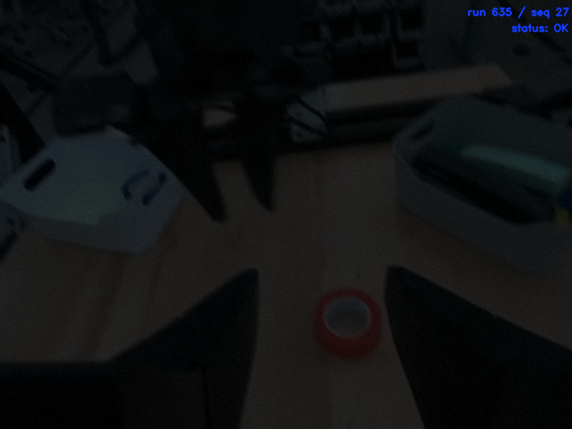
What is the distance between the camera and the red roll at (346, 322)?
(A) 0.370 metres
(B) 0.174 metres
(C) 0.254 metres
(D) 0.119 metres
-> A
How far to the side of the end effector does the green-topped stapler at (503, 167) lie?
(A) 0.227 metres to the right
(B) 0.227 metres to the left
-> A
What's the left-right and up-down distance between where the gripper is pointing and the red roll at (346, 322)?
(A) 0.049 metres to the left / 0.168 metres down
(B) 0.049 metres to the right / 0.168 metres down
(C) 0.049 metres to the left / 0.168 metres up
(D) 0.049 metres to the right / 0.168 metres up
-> B
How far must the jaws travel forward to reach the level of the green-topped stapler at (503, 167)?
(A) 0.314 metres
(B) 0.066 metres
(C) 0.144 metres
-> A
